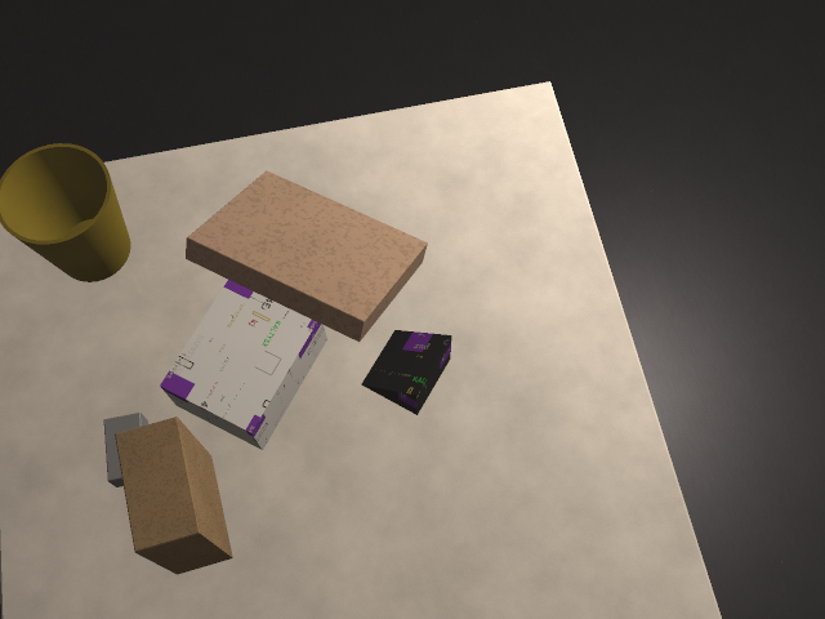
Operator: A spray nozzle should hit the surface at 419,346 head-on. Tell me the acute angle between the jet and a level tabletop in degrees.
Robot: 45
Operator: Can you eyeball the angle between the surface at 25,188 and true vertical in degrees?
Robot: 8
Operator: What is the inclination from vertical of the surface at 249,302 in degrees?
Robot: 90
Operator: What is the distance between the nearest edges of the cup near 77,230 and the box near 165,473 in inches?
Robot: 6.4
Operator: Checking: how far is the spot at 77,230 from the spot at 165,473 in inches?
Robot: 11.3
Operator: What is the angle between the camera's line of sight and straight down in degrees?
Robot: 23
